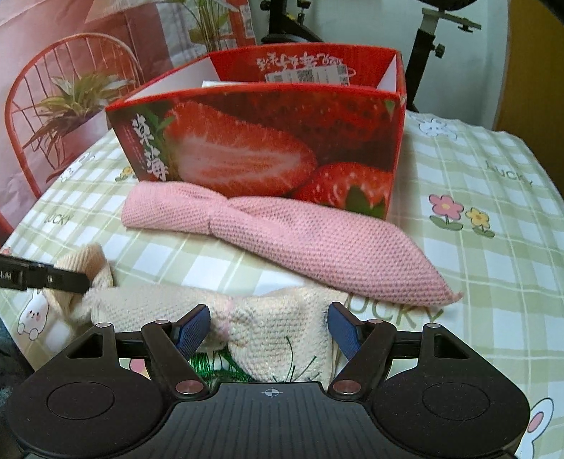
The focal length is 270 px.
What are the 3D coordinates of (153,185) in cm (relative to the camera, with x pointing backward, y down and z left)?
(-27.1, -5.1, 14.2)

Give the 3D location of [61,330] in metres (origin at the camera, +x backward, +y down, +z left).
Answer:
(-0.187, 0.099, 0.224)

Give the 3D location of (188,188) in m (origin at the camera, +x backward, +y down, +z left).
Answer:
(-0.259, -0.042, 0.095)

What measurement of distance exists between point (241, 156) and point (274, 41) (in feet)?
3.29

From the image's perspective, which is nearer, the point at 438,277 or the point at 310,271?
the point at 438,277

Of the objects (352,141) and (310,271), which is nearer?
(352,141)

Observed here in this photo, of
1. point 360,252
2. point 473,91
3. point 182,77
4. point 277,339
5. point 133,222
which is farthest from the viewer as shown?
point 473,91

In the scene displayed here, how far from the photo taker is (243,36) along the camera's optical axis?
2.672 ft

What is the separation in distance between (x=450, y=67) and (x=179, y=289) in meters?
1.27

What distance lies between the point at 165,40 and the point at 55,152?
45.2cm

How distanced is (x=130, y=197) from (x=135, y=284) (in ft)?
0.35

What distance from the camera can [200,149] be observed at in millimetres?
234

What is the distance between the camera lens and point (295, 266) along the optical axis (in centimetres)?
20.0

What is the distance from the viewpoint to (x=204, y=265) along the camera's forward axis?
22.8 cm

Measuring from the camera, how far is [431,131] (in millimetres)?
361

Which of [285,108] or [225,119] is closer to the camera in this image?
[285,108]

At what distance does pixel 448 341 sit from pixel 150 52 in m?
0.87

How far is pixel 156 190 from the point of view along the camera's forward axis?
26.1cm

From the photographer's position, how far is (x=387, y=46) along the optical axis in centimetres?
91.8

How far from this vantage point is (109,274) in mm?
212

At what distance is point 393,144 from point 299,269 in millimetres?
113

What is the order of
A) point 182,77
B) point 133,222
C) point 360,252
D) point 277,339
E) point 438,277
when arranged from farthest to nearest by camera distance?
point 182,77 → point 133,222 → point 360,252 → point 438,277 → point 277,339

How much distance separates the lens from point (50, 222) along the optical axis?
31.8 cm
